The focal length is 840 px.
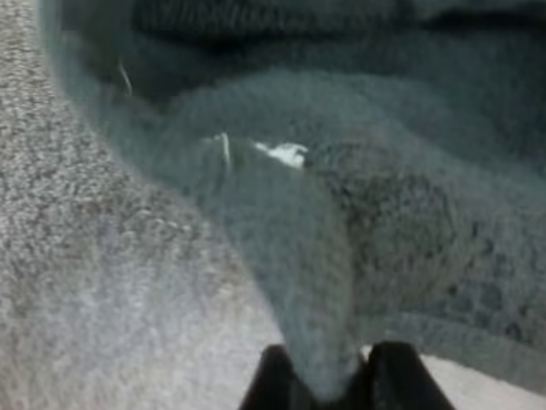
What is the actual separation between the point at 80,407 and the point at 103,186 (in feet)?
0.224

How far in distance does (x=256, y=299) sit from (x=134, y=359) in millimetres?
44

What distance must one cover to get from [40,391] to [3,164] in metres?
0.069

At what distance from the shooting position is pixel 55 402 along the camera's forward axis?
257 mm

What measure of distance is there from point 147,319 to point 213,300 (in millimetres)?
22

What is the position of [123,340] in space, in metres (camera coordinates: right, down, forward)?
(-0.047, 0.042, 0.265)

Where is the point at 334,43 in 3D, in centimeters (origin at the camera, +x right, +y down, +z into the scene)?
(1.9, -5.0, 26.0)

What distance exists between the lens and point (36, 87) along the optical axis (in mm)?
262

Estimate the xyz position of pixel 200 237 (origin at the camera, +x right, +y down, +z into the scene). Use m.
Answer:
(-0.024, 0.011, 0.276)

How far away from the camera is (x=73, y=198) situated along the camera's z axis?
264 mm

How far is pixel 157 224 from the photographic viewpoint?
27.1 centimetres

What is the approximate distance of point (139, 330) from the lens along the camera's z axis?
26.7cm

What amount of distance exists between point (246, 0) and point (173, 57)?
0.092 feet

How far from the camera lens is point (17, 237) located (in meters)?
0.258

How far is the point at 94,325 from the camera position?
26.3cm

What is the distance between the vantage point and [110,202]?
26.7 cm

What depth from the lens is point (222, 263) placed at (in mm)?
276
